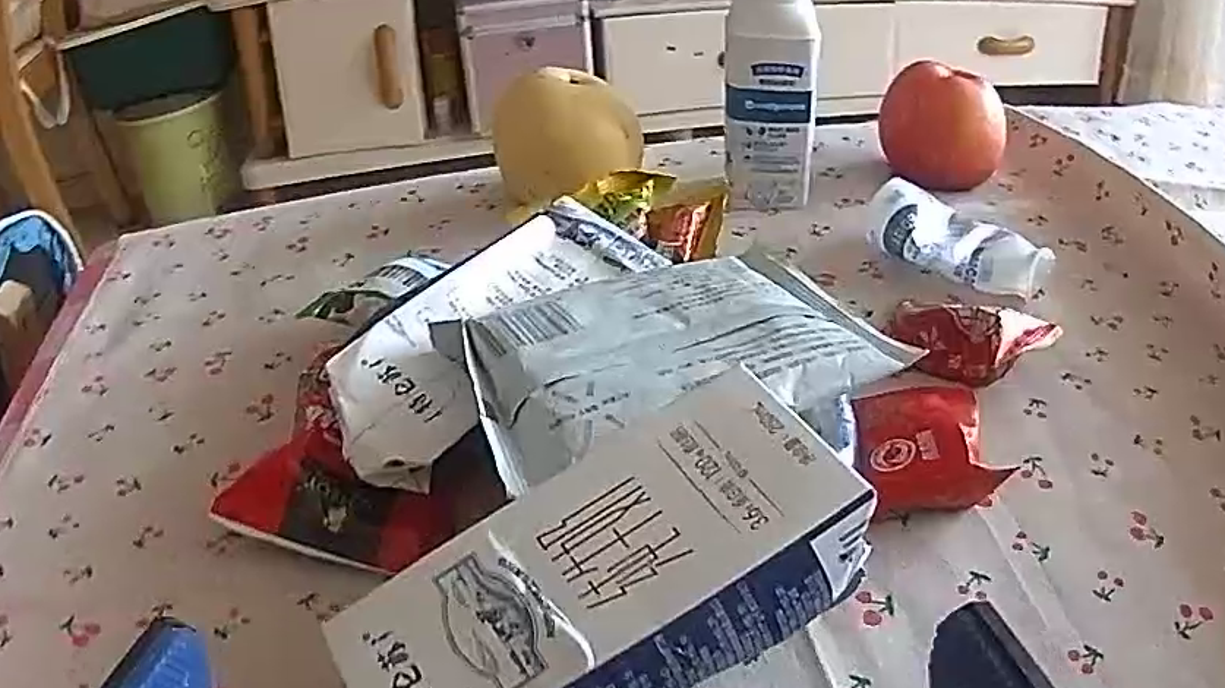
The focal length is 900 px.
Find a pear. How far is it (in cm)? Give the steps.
Location: (567, 132)
Edge pixels: (495, 153), (626, 103)
Span in the image = sqrt((626 - 495)^2 + (153 - 103)^2) = 140 px
True span ≈ 7.4 cm
Depth = focal length * true span / span in the image = 900 * 7.4 / 140 = 47.6 cm
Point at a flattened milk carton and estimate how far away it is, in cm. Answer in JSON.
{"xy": [597, 584], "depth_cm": 20.3}
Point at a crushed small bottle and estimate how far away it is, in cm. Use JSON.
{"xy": [954, 239], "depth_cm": 40.0}
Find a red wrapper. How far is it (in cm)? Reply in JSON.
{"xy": [919, 445], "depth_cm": 27.6}
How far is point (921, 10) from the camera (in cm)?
148.0
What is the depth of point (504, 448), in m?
0.25
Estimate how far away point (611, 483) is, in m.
0.22
